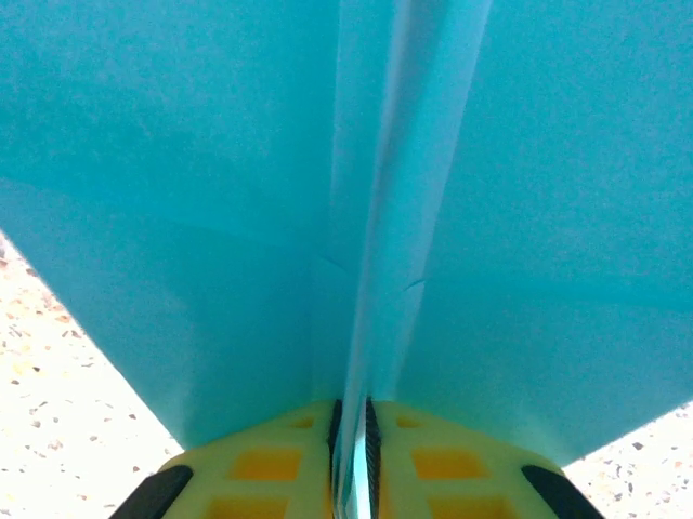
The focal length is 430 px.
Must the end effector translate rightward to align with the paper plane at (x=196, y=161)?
no
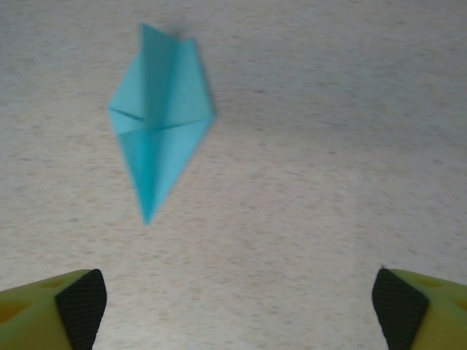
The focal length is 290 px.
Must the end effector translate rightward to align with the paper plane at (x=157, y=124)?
no
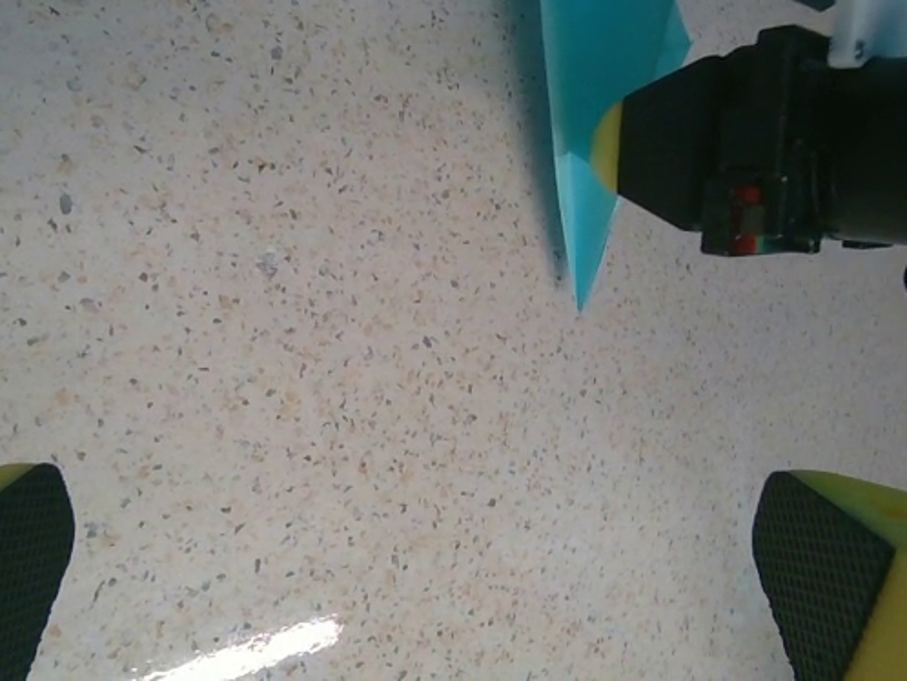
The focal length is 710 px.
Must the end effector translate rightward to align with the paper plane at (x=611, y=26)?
yes
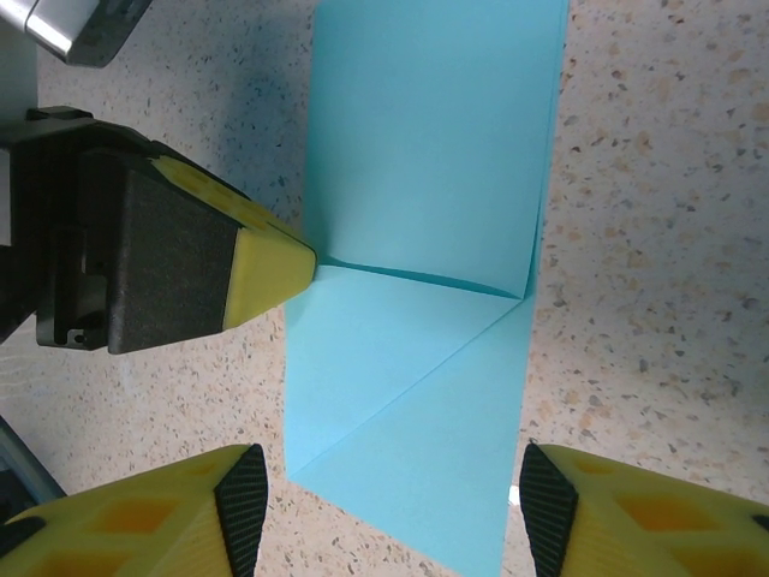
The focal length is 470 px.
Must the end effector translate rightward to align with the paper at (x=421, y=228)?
yes
